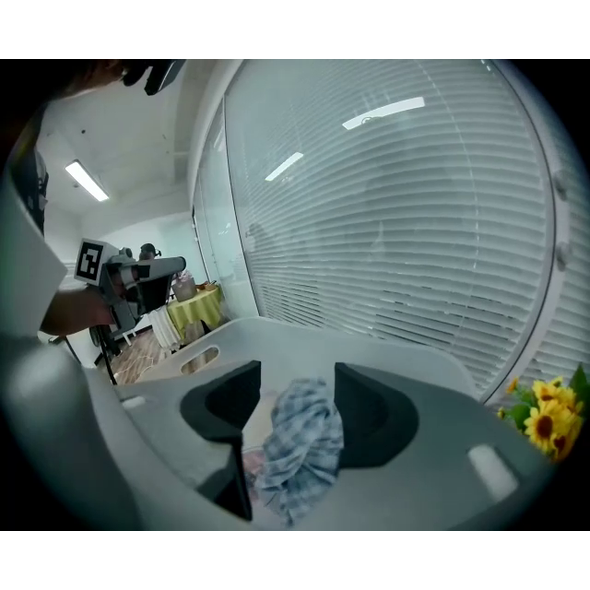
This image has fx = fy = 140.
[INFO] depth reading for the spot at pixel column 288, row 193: 407 mm.
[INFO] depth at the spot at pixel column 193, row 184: 1744 mm.
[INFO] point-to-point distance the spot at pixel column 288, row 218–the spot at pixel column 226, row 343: 426 mm.
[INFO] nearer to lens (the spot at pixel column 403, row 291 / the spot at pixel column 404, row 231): The spot at pixel column 404, row 231.
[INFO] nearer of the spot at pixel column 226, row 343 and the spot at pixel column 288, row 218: The spot at pixel column 226, row 343.
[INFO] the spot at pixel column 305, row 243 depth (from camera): 435 mm.
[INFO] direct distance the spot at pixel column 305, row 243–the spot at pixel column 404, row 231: 283 mm.
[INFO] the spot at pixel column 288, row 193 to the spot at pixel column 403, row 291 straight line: 447 mm.
